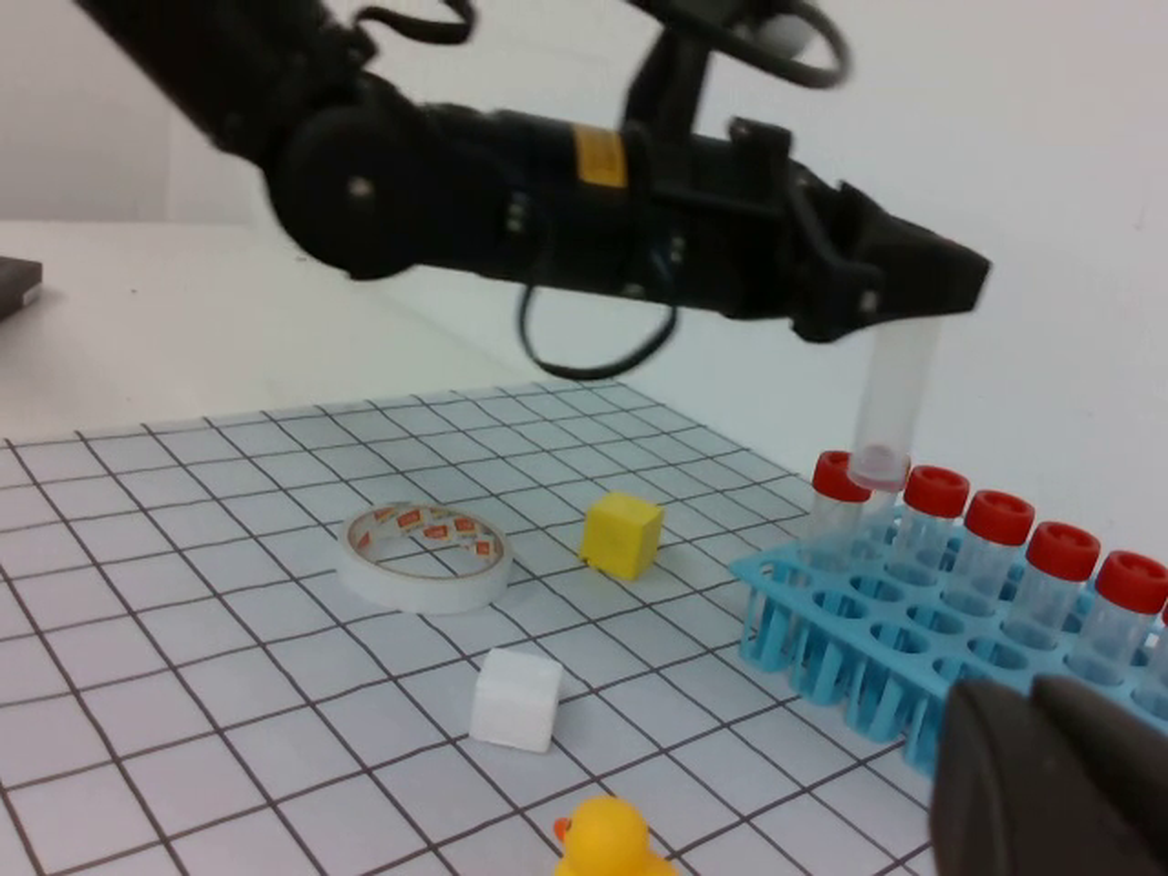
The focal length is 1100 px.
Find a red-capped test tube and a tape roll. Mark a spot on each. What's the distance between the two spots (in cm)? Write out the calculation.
Red-capped test tube: at (999, 521), depth ≈ 51.7 cm
Tape roll: at (391, 588), depth ≈ 54.4 cm
Offset in the image plane ≈ 29.0 cm
Depth offset = 54.4 - 51.7 = 2.7 cm
Distance = sqrt(offset in the image plane^2 + depth offset^2) = sqrt(29.0^2 + 2.7^2) = 29.1 cm
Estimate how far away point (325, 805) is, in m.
0.412
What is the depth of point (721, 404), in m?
0.879
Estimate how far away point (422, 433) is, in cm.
76.8
